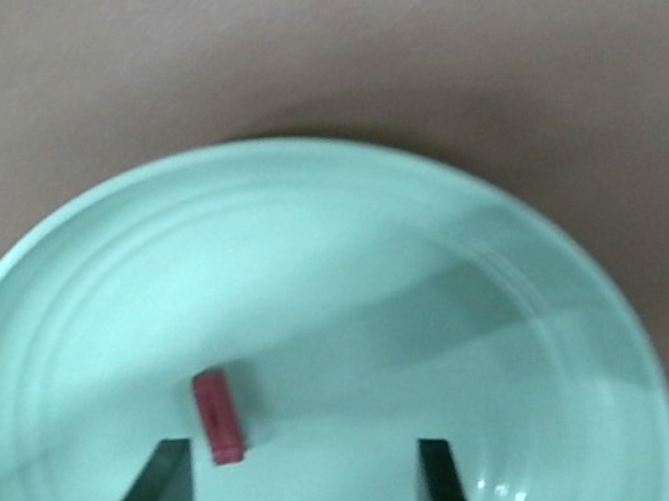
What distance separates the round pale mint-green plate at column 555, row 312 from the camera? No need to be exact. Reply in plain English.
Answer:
Maybe 18 cm.
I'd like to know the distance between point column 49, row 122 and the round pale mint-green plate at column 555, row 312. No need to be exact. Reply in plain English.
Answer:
Close to 14 cm.
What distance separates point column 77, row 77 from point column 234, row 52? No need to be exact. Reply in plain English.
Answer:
My estimate is 4 cm.
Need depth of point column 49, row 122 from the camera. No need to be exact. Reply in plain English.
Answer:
That's 18 cm.
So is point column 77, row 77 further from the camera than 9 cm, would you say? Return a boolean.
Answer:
true
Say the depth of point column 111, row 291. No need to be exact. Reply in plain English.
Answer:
It's 19 cm away.
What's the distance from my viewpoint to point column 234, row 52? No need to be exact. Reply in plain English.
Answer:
I'd say 18 cm.
